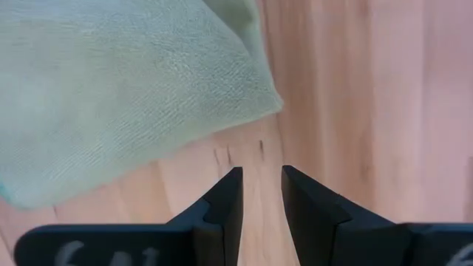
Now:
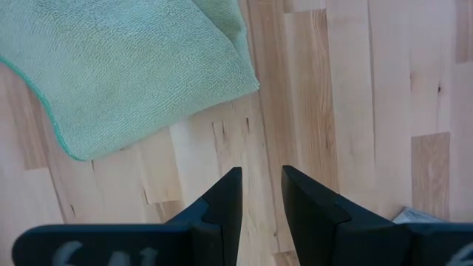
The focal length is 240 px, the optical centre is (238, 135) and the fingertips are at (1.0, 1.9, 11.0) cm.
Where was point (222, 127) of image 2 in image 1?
[227, 155]
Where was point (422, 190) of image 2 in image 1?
out of view
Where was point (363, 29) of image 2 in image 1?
[415, 16]
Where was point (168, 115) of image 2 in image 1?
[153, 149]
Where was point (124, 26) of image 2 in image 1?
[73, 18]
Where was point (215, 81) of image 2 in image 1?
[220, 101]
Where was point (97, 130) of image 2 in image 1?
[51, 171]
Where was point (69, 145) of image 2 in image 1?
[11, 190]
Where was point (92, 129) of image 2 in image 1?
[43, 170]
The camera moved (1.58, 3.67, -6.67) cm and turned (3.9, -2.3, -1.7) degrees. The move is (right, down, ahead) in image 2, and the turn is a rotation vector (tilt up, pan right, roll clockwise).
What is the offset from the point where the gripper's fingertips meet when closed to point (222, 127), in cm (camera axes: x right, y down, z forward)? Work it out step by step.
Same point in image 1: (227, 155)
Lens distortion: small
With the camera's turn undone = (227, 155) rotated by (-3.9, 2.3, 1.7) degrees = (236, 171)
Parallax in y = 171 - 127 = 44 px
Pixels from centre = 171 - 135 = 36 px
Depth = (focal length × move down - pixels from centre × move ahead) / parallax = (240 × 3.67 - 36 × (-6.67)) / 44 = (880.8 - (-240.12)) / 44 = 1120.92 / 44 = 25.5 cm
Right of the camera = (x - centre x) × depth / focal length = (222 - 238) × 25.5 / 240 = -1.7 cm
Down from the camera = (y - centre y) × depth / focal length = (127 - 135) × 25.5 / 240 = -0.8 cm
From the fingertips = (right, down, depth) - fingertips = (-1.7, -0.8, 25.5) - (1.0, 1.9, 11.0) = (-2.7, -2.7, 14.5) cm
If I closed now, would that point be between the fingertips? no
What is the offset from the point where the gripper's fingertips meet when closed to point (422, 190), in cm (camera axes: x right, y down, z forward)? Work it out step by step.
Same point in image 1: out of view, so can't triangulate
Depth ≈ 27.7 cm
Right of the camera ≈ 21.5 cm
Down from the camera ≈ 6.4 cm
From the fingertips = (right, down, depth) - fingertips = (21.5, 6.4, 27.7) - (1.0, 1.9, 11.0) = (20.5, 4.5, 16.7) cm
If I closed now, would that point be between the fingertips? no
